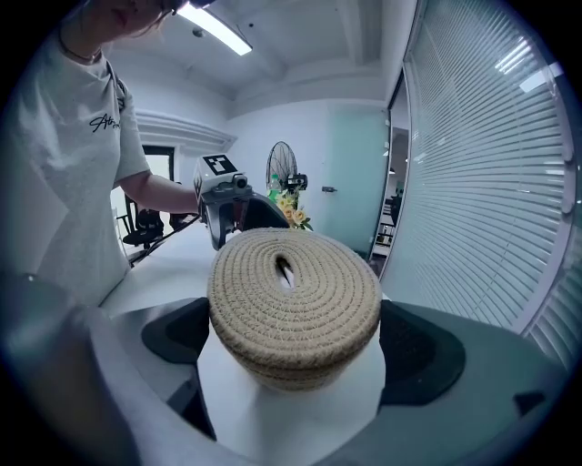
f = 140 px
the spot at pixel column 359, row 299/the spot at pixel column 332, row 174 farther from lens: spot at pixel column 332, row 174
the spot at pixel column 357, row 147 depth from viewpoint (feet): 5
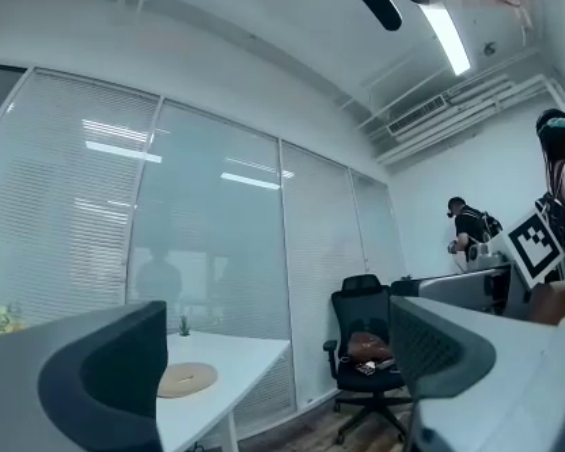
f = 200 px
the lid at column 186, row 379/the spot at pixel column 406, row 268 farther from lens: spot at pixel column 406, row 268
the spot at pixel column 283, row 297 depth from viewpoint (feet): 5
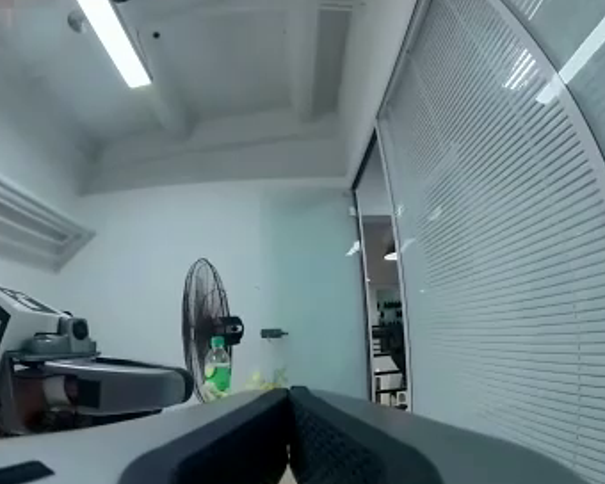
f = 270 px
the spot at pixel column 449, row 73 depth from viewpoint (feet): 3
